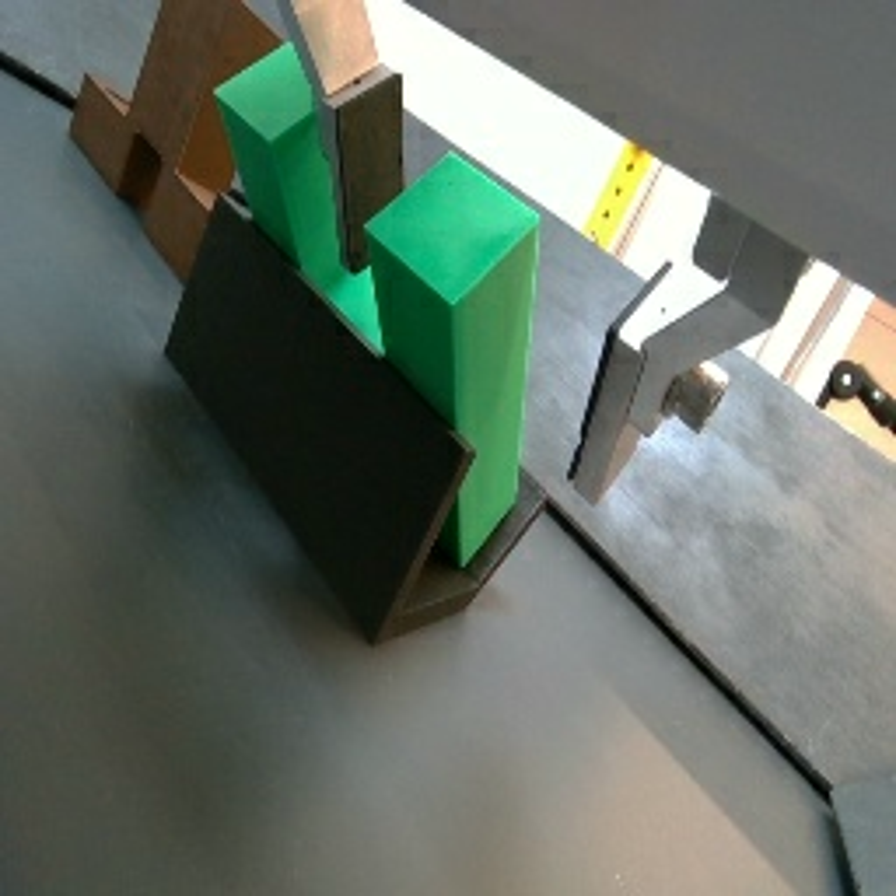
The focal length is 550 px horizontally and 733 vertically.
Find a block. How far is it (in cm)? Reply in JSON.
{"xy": [456, 257], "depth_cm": 12.4}
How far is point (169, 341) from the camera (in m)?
0.200
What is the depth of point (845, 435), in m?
0.392
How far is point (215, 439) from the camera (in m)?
0.179
